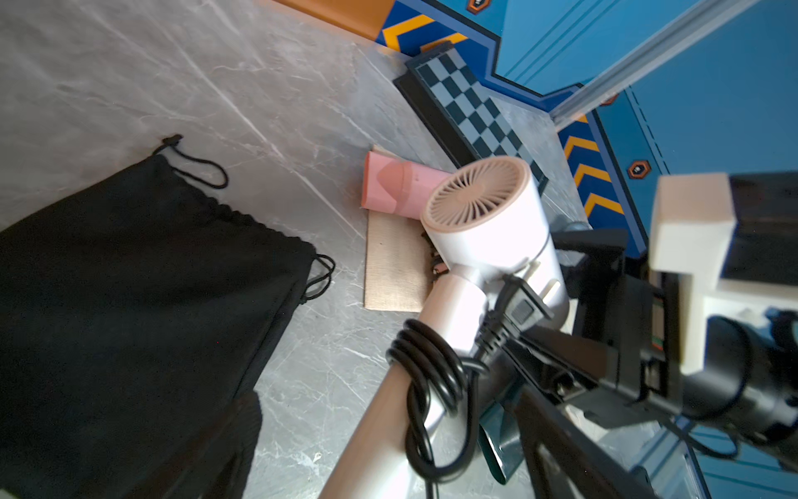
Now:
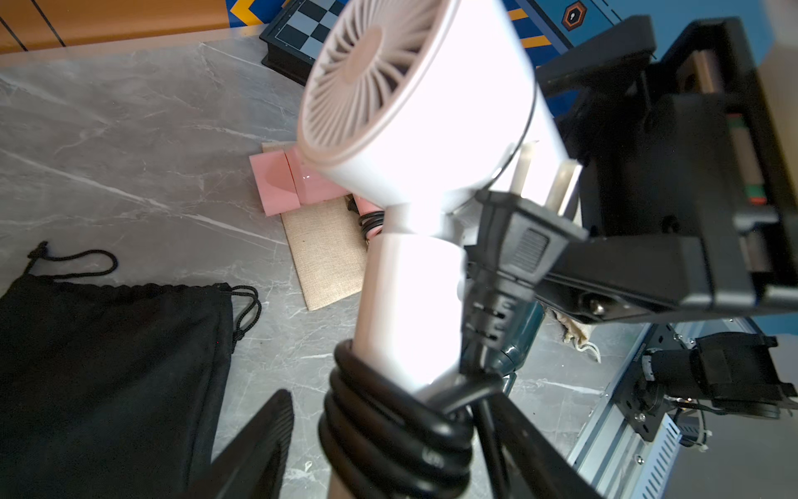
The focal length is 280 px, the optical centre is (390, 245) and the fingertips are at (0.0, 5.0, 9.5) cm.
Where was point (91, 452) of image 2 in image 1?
[150, 346]
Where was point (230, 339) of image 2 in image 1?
[298, 299]
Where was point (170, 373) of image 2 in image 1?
[240, 305]
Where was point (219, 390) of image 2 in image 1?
[274, 342]
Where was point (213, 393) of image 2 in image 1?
[269, 342]
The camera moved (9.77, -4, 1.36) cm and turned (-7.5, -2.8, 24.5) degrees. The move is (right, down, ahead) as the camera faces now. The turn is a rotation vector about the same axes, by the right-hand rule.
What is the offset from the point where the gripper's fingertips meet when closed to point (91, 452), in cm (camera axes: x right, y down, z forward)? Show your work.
Same point in image 1: (150, 346)
Lens distortion: small
With the camera's turn undone = (150, 346) rotated by (7.5, 2.8, -24.5) degrees = (234, 383)
Shift in x = 234 - 91 = 143 px
Pixels from centre = 234 - 390 = -156 px
Depth = (focal length * move right - pixels from centre * move ahead) / shift = (280 * 9.77 - (-156) * 1.36) / 143 = (2735.6 - (-212.16)) / 143 = 2947.76 / 143 = 20.6 cm
Right of the camera ≈ -22.1 cm
Down from the camera ≈ 14.3 cm
Offset = (right, down, depth) - fingertips = (-22.1, 14.3, 20.6) - (0.0, 5.0, 9.5) = (-22.1, 9.3, 11.1) cm
Between the fingers? no
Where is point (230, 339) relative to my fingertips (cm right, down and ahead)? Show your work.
Same point in image 1: (298, 299)
Lens distortion: small
With the camera's turn undone = (298, 299) rotated by (7.5, 2.8, -24.5) degrees = (336, 291)
Shift in x = 336 - 230 = 106 px
Pixels from centre = 336 - 390 = -54 px
Depth = (focal length * move right - pixels from centre * move ahead) / shift = (280 * 9.77 - (-54) * 1.36) / 106 = (2735.6 - (-73.44)) / 106 = 2809.04 / 106 = 26.5 cm
Right of the camera ≈ -15.1 cm
Down from the camera ≈ 8.3 cm
Offset = (right, down, depth) - fingertips = (-15.1, 8.3, 26.5) - (0.0, 5.0, 9.5) = (-15.1, 3.3, 17.0) cm
Between the fingers? no
